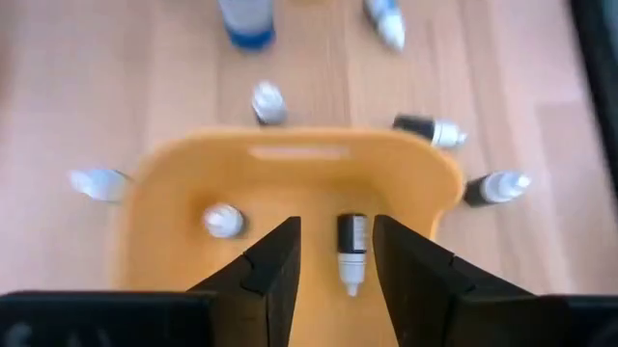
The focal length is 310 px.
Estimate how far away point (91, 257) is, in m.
0.195
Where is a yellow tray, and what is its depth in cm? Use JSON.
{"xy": [314, 173], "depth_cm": 19.8}
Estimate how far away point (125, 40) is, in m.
0.228
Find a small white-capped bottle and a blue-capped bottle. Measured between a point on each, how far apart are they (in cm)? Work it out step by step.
Small white-capped bottle: pixel (498, 187), depth ≈ 18.4 cm
Blue-capped bottle: pixel (247, 13), depth ≈ 19.5 cm
Gap across the image ≈ 18.6 cm
Depth gap = 19.5 - 18.4 = 1.1 cm
Distance = sqrt(gap across the image^2 + depth gap^2) = sqrt(18.6^2 + 1.1^2) = 18.6 cm
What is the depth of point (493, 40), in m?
0.244
